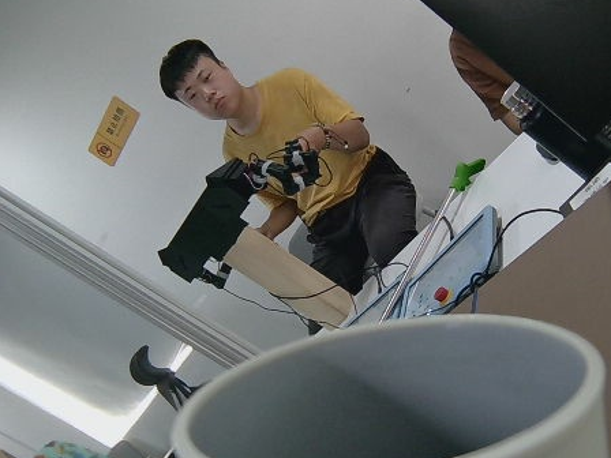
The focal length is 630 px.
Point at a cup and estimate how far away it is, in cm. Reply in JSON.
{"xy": [426, 447], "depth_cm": 16.5}
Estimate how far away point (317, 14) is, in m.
2.676
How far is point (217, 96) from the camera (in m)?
2.045
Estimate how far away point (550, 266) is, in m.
0.794
